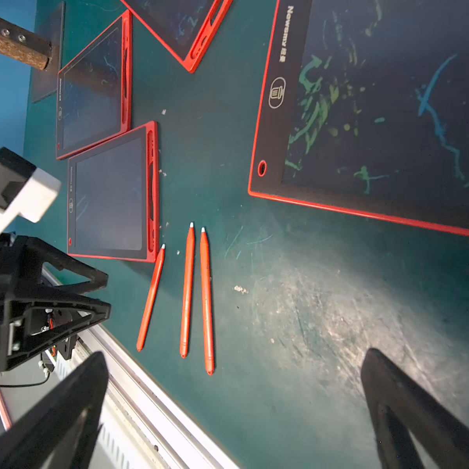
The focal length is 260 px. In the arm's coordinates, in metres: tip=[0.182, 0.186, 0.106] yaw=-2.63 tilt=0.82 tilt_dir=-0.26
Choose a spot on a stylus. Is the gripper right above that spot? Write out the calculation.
Stylus: at (159, 261)
Going straight down, the gripper lands at: (322, 312)
Offset right in the image ≈ -0.167 m
Offset up in the image ≈ 0.023 m
Image right, in the arm's axes = (cos(yaw), sin(yaw)) = (cos(-2.63), sin(-2.63)) = (-0.872, -0.490)
Image up, in the arm's axes = (-sin(yaw), cos(yaw)) = (0.490, -0.872)
Move = offset right * image right + offset up * image up = -0.167 * (-0.872, -0.490) + 0.023 * (0.490, -0.872) = (0.157, 0.062) m
New position = tip + move = (0.182, 0.186) + (0.157, 0.062) = (0.339, 0.248) m
Length of the move = sqrt(0.157^2 + 0.062^2) = 0.169 m
Lined up (within 0.02 m)? 0.169 >= 0.02, so no
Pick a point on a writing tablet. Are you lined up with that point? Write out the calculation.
Writing tablet: at (112, 173)
Going straight down, the gripper lands at: (322, 312)
Offset right in the image ≈ -0.264 m
Offset up in the image ≈ 0.123 m
Image right, in the arm's axes = (cos(yaw), sin(yaw)) = (cos(-2.63), sin(-2.63)) = (-0.872, -0.490)
Image up, in the arm's axes = (-sin(yaw), cos(yaw)) = (0.490, -0.872)
Move = offset right * image right + offset up * image up = -0.264 * (-0.872, -0.490) + 0.123 * (0.490, -0.872) = (0.290, 0.022) m
New position = tip + move = (0.182, 0.186) + (0.290, 0.022) = (0.472, 0.208) m
Length of the move = sqrt(0.290^2 + 0.022^2) = 0.291 m
Lined up (within 0.02 m)? 0.291 >= 0.02, so no
